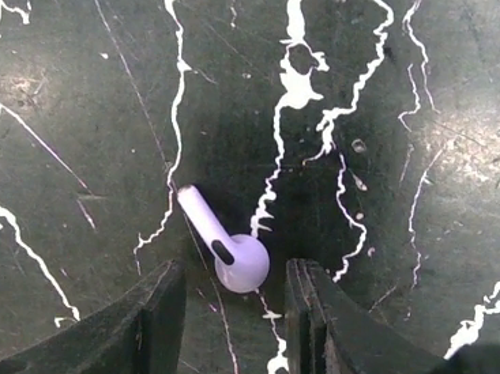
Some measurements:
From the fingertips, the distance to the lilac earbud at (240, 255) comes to 0.010 m.
